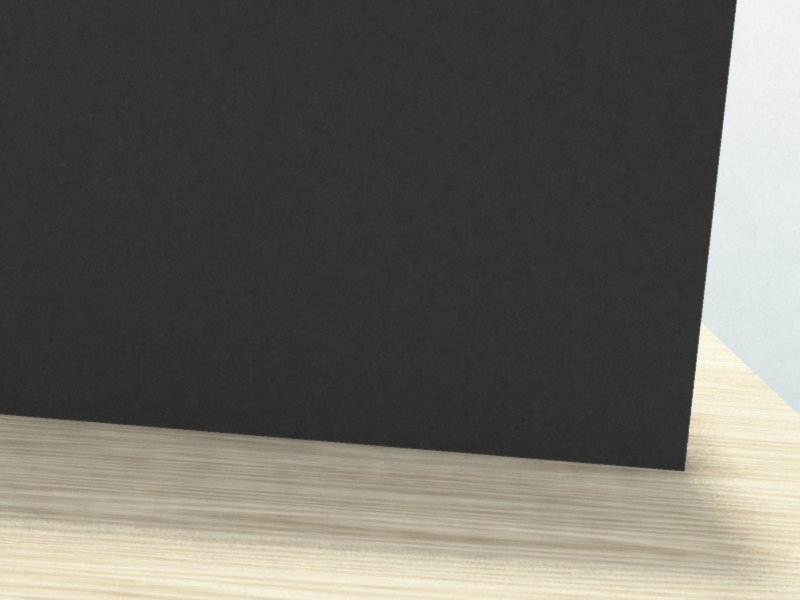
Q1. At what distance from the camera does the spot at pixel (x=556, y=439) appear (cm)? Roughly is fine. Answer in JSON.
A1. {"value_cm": 68}

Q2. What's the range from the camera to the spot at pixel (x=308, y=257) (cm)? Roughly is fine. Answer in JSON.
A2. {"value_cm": 67}

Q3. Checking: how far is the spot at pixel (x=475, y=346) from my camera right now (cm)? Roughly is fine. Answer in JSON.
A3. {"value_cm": 68}

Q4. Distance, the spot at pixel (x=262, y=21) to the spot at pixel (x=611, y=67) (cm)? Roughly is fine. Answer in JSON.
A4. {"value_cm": 12}

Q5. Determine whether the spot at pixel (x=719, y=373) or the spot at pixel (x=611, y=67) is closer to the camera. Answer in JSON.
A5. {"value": "spot at pixel (x=611, y=67)"}

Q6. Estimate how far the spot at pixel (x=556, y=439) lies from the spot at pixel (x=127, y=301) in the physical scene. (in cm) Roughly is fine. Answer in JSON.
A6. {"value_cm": 16}

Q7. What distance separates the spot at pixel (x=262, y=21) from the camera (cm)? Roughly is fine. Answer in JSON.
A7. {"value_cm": 66}

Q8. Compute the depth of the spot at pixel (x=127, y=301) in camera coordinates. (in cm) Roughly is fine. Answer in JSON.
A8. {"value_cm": 68}

